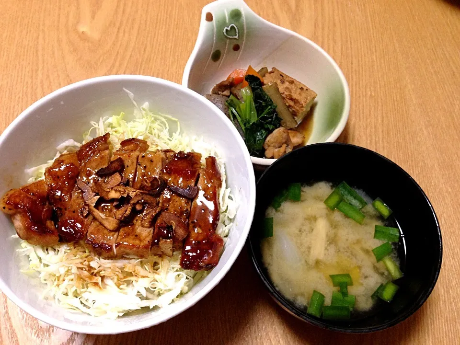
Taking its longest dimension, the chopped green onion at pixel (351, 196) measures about 0.023 meters.
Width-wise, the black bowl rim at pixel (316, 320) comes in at 0.106 meters.
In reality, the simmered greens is 0.035 meters wide.
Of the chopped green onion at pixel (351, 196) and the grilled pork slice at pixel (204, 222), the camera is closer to the grilled pork slice.
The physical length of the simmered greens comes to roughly 0.063 meters.
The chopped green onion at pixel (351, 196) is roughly 0.010 meters across.
